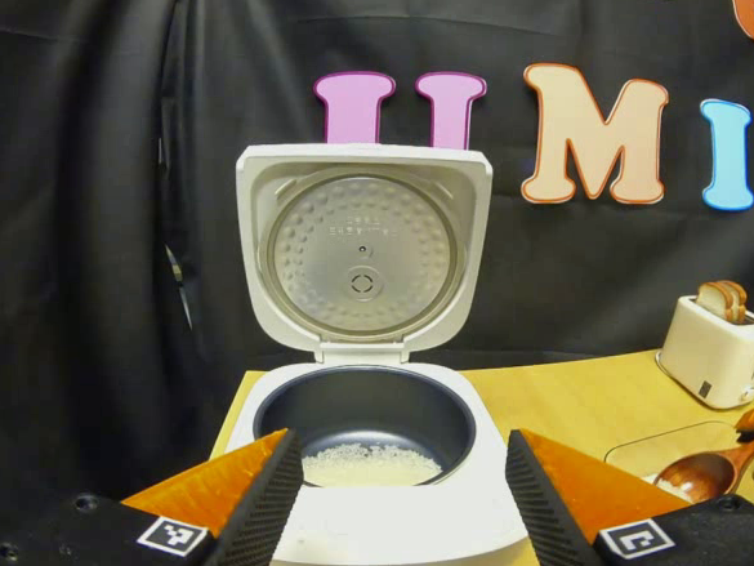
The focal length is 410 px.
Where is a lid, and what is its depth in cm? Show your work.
Location: (361, 214)
Edges: (242, 252), (481, 252)
Span in pixels = 481 - 242 = 239 px
Real span ≈ 22.8 cm
Distance = focal length × real span / span in pixels = 410 × 22.8 / 239 = 39.1 cm
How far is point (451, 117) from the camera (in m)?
0.68
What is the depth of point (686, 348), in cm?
60.4
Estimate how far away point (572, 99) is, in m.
0.66
